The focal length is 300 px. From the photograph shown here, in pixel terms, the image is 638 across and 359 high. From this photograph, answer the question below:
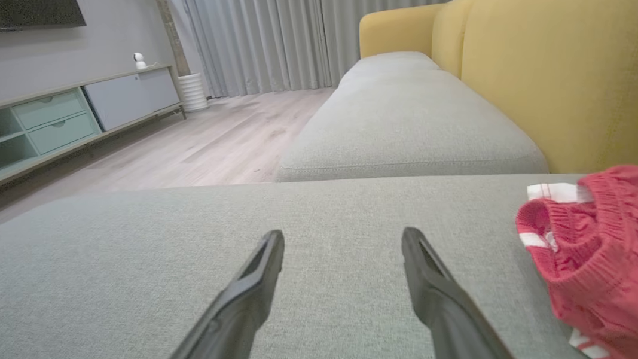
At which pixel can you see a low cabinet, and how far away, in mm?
(52, 119), 1851 mm

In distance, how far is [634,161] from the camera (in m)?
0.424

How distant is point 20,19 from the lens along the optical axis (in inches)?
74.77

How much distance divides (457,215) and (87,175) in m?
2.236

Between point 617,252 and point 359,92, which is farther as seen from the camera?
point 359,92

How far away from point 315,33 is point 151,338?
368.8cm

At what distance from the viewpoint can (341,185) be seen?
419mm

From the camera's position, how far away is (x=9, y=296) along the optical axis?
28.9cm

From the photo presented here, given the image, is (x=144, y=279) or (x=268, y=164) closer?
(x=144, y=279)

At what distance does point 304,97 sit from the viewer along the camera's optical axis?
3.267 metres

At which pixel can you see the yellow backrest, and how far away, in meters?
(601, 72), 0.438 meters

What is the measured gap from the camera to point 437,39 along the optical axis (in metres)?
2.106

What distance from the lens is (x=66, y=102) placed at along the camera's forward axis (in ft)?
6.343

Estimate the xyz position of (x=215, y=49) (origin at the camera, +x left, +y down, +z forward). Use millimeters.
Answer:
(1237, -1552, 3809)

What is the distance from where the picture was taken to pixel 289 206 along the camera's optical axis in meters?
0.366

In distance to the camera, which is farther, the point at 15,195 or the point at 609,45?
the point at 15,195

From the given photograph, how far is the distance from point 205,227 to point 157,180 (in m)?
1.467

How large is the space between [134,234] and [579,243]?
0.426 metres

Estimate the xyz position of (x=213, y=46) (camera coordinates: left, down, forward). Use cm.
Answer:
(126.0, -158.1, 379.6)
